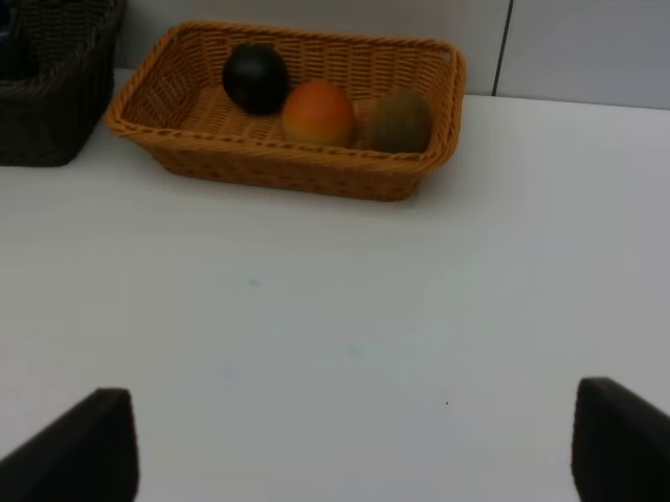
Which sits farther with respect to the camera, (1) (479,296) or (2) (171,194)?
(2) (171,194)

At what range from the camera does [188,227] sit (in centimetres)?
53.4

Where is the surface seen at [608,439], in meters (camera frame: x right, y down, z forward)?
(0.042, 0.029, 0.100)

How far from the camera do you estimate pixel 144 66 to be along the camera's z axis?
0.60 meters

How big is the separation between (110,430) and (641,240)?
1.650ft

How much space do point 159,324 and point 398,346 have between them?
173mm

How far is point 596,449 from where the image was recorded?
104 mm

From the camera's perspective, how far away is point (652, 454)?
0.09m

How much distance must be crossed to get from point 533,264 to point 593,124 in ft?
0.67

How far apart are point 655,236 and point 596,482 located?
1.544ft

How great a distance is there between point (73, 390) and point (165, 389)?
6.1 cm

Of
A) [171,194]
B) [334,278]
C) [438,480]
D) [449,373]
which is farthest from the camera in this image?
[171,194]

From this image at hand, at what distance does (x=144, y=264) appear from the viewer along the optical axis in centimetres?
50.6

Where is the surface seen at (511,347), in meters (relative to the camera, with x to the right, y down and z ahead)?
(0.121, 0.067, 0.448)

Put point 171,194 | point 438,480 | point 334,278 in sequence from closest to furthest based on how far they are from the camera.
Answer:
1. point 438,480
2. point 334,278
3. point 171,194

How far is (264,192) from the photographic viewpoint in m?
0.56

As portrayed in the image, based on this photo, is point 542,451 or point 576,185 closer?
point 542,451

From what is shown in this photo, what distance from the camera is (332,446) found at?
1.307ft

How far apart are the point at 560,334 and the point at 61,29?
1.893ft

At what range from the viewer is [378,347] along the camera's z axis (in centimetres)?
44.9

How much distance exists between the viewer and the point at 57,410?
41.7 centimetres

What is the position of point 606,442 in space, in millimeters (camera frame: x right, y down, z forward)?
(42, 30, 101)

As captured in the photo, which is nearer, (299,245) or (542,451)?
(542,451)
